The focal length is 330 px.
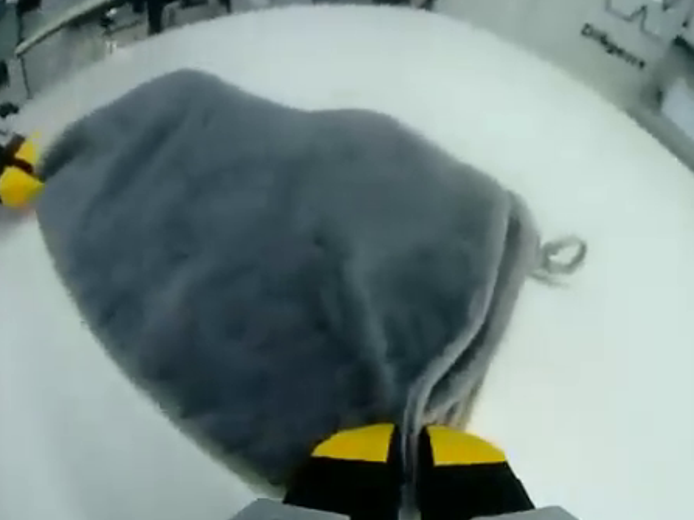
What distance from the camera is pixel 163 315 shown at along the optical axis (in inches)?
5.20

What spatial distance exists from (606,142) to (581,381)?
17.26 inches

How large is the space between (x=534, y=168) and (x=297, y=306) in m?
0.255

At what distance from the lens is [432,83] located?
1.160ft

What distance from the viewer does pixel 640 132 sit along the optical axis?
0.500 metres

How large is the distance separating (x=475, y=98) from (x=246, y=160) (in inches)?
11.96

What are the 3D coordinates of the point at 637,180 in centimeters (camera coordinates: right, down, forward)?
(39.0, -11.9, 31.4)

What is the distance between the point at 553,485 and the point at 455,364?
0.082 m

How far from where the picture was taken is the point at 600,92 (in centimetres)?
171.2

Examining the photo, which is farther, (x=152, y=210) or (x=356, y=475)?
(x=152, y=210)

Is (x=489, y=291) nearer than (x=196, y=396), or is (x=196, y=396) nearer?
(x=196, y=396)

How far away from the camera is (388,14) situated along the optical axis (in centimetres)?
65.3

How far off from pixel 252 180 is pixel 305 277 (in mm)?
67

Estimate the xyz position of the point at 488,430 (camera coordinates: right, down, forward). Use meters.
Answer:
(0.061, 0.077, 0.124)

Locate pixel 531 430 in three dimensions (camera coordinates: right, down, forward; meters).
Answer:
(0.085, 0.082, 0.123)

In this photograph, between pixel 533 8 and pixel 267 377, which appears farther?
pixel 533 8

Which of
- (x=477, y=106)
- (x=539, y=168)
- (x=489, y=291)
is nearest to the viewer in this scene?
(x=489, y=291)

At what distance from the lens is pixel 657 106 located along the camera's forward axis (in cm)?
120.9

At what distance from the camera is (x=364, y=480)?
70 millimetres

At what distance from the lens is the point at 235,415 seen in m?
0.114

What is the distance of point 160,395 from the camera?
4.67 inches

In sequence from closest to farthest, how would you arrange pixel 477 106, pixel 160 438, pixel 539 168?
pixel 160 438 → pixel 539 168 → pixel 477 106

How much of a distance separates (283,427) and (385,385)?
4.3 cm
